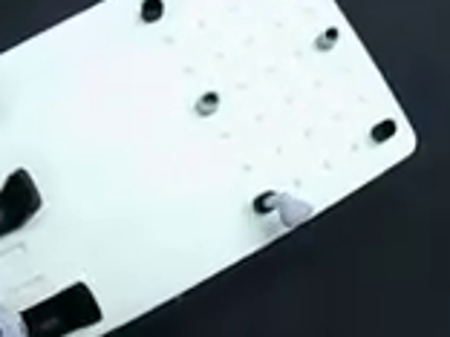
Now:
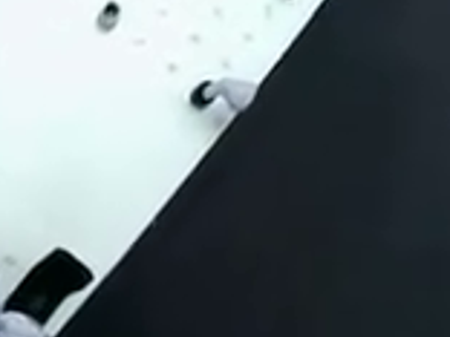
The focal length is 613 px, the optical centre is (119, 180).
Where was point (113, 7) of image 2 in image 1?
[214, 97]
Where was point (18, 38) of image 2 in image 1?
[123, 95]
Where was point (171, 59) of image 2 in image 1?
[249, 160]
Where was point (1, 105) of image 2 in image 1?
[86, 146]
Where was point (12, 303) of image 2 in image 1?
[27, 315]
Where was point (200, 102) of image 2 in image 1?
[260, 208]
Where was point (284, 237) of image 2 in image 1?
out of view
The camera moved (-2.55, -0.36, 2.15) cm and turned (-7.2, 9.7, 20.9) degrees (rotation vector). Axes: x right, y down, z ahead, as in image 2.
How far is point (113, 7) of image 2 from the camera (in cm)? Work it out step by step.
Same point in image 1: (214, 97)
Lens distortion: too large to triangulate
Depth: about 28.8 cm
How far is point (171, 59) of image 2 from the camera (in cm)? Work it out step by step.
Same point in image 1: (249, 160)
Lens distortion: small
Without the rotation = (249, 160) rotated by (7.2, -9.7, -20.9) degrees = (117, 58)
Parallax in x = 117 - 171 = -54 px
Pixels from centre = 117 - 119 = -2 px
Depth = (focal length * move right - pixels from centre * move ahead) / parallax = (613 * (-2.55) - (-2) * 2.15) / (-54) = (-1563.15 - (-4.3)) / (-54) = -1558.85 / (-54) = 28.9 cm
